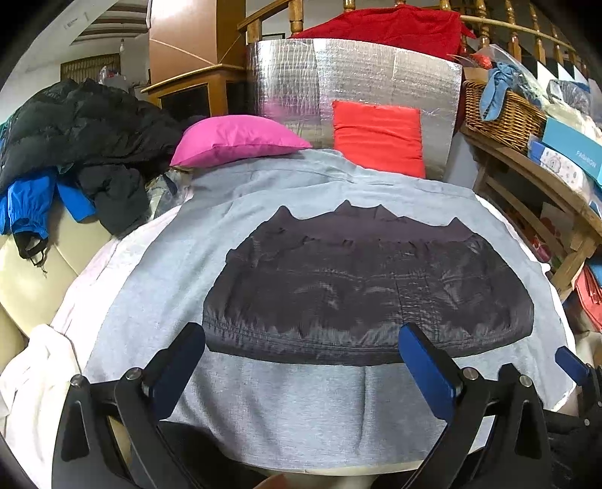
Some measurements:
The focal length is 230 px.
Q: Give a pixel on a dark quilted garment, and its distance along the optical axis in centimetres. Return JSON.
A: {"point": [369, 286], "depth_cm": 30.1}
Q: Need the camera-distance difference: the silver foil panel at pixel (339, 72) minus the point at (409, 193). In centimetres, please. Return JSON.
A: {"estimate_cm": 11.3}
Q: If I'm looking through this camera, how far away is the pink pillow, in centimetres? Return JSON.
A: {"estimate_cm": 56.0}
Q: Locate the red cushion with one point. Return JSON.
A: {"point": [378, 139]}
